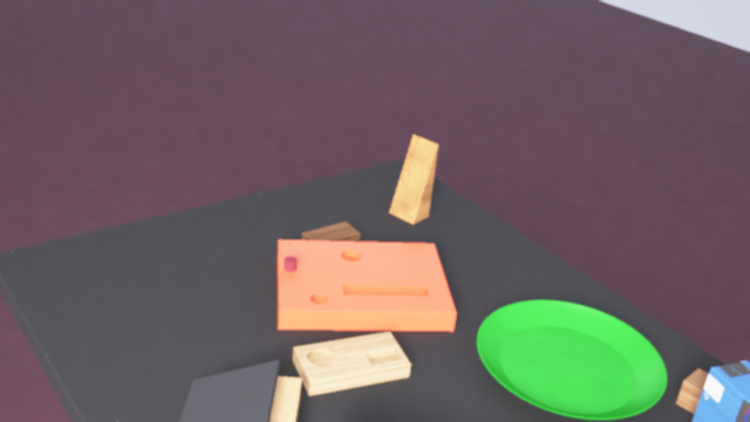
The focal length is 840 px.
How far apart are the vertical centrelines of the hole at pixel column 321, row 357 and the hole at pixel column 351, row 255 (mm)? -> Approx. 185 millimetres.
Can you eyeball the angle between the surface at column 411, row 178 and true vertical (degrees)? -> Approx. 17°.
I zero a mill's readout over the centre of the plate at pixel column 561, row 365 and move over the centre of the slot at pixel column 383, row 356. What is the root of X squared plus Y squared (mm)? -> Approx. 195 millimetres.
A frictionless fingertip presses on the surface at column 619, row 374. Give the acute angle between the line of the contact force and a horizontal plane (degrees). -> Approx. 90°.
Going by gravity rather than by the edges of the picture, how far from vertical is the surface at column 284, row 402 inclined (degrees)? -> Approx. 90°.
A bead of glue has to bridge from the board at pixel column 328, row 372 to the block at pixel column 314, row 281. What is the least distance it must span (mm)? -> Approx. 24 millimetres.
